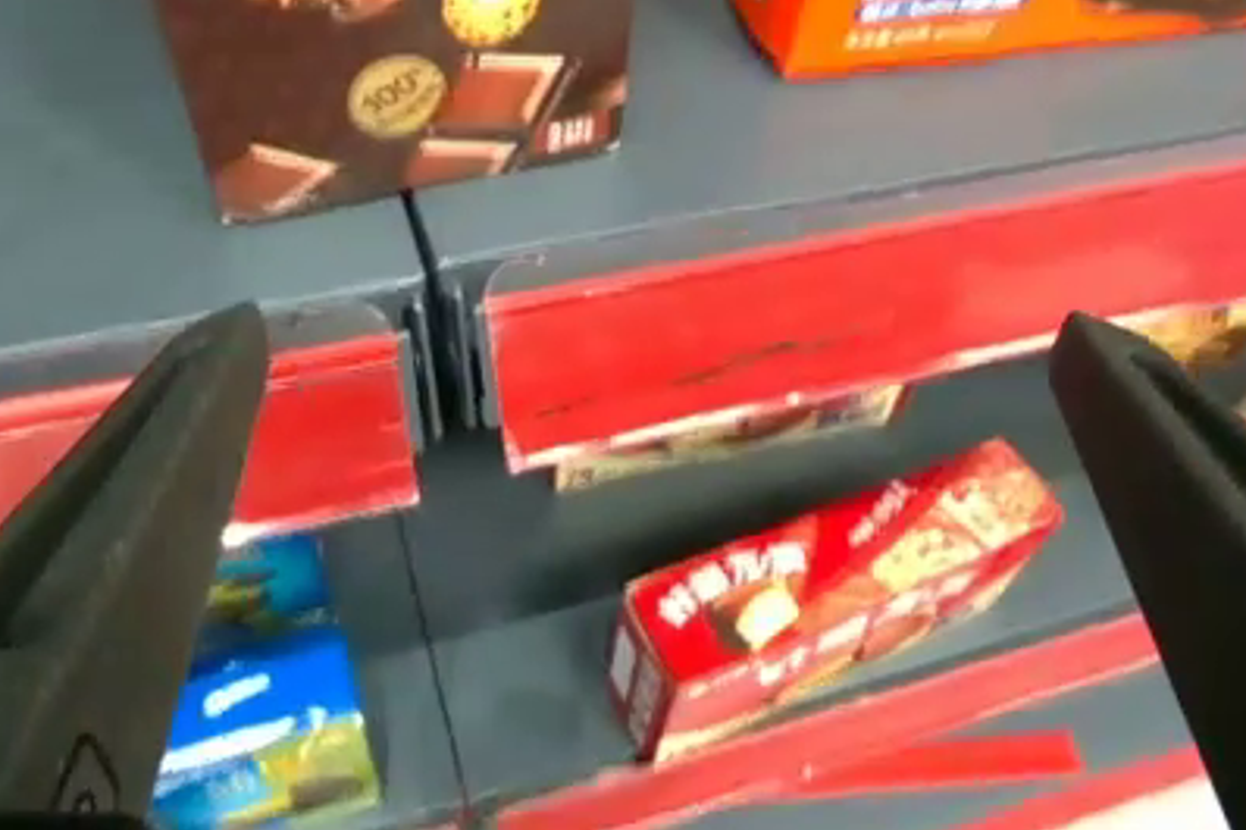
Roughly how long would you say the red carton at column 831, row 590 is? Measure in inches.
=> 7.9 in
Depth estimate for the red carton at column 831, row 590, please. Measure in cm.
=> 39.4 cm
